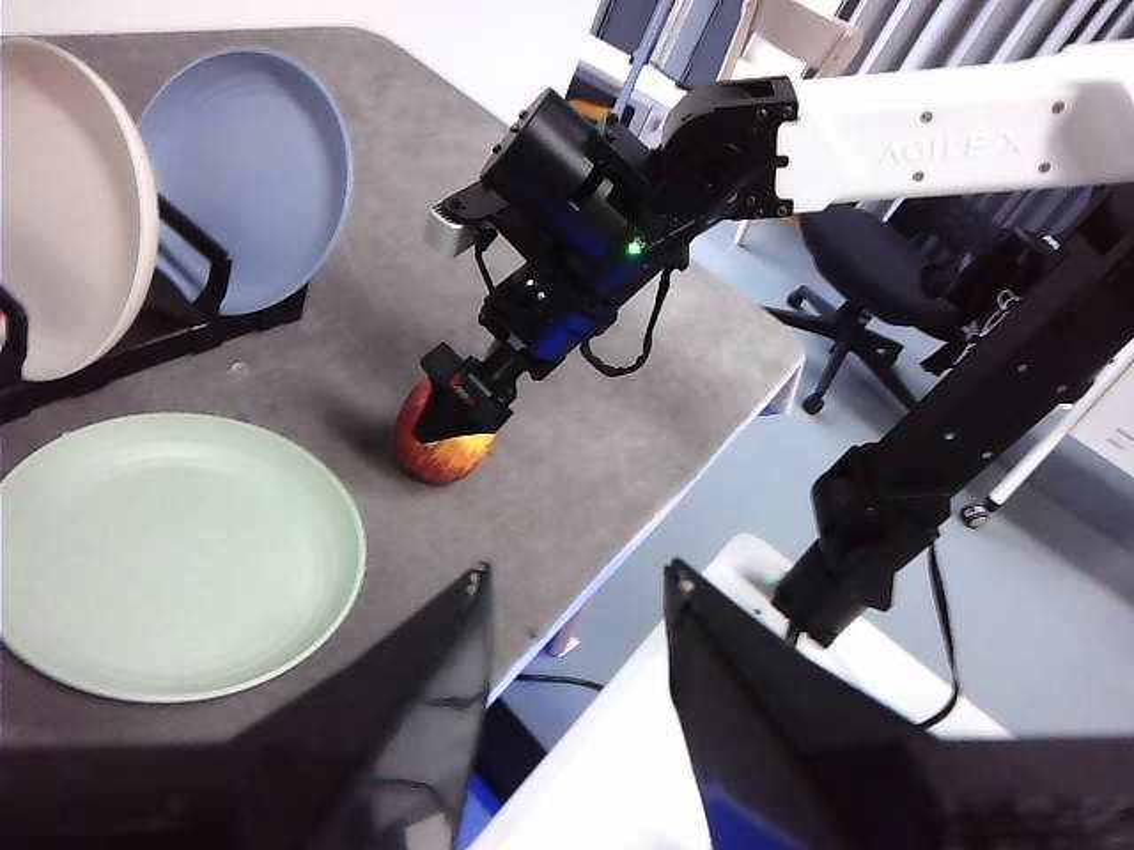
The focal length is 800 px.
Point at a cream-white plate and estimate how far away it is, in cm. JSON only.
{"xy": [80, 195], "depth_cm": 49.4}
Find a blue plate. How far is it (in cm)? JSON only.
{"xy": [245, 133], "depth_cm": 61.7}
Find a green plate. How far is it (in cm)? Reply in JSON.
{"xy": [186, 553], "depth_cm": 47.5}
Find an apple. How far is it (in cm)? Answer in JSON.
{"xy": [443, 461], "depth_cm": 57.5}
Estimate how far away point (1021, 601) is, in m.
2.083
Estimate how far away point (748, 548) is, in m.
0.680
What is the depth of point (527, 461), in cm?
65.5
